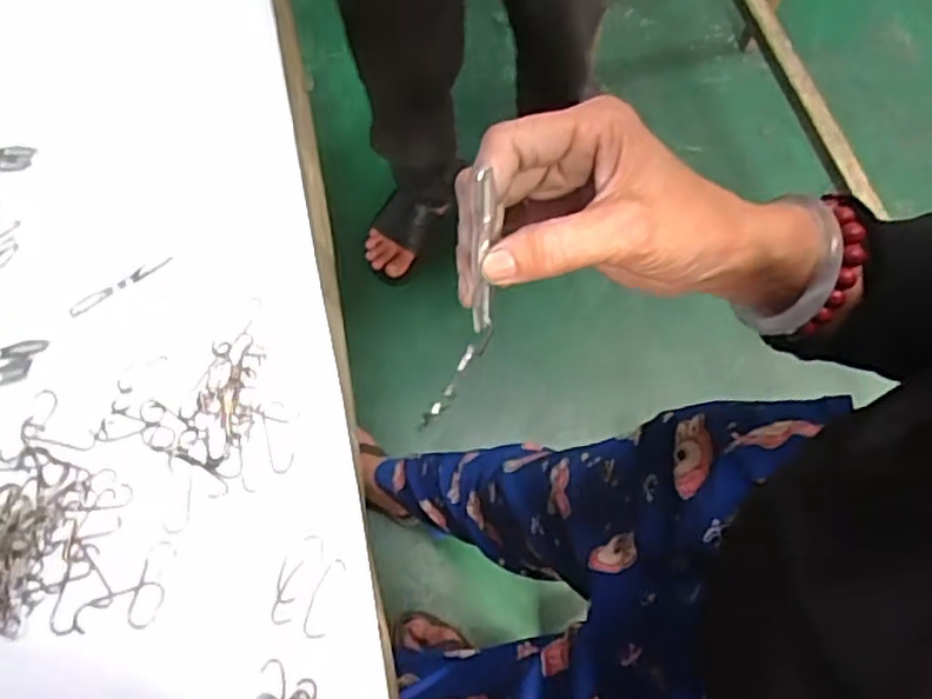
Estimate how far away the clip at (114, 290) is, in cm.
47.6
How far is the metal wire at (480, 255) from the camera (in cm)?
27.3
